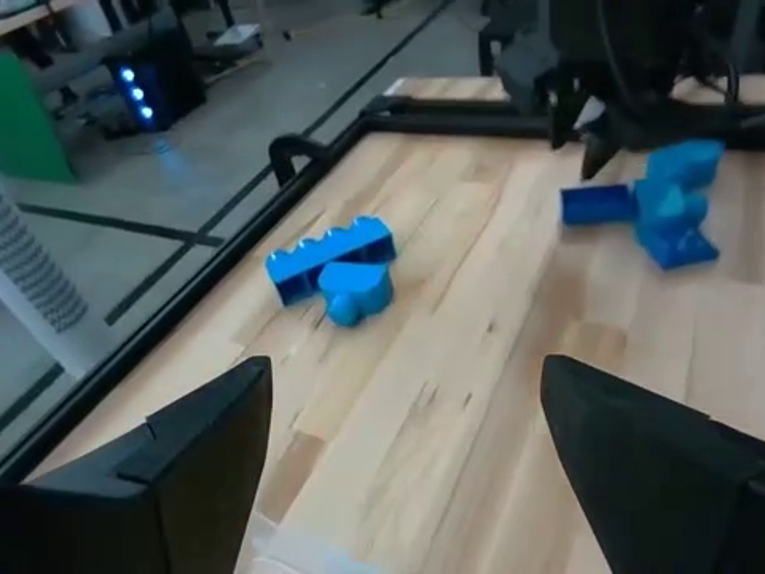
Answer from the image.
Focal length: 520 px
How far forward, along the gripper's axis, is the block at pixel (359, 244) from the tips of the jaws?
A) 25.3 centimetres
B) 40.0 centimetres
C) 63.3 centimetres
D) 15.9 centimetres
B
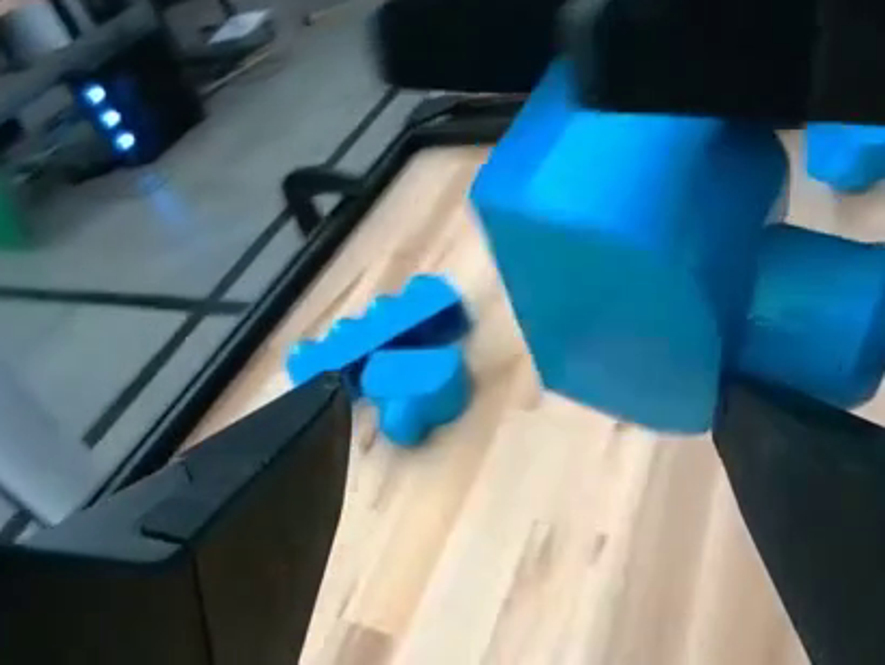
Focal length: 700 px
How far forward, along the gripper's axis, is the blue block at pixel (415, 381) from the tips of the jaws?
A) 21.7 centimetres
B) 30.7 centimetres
B
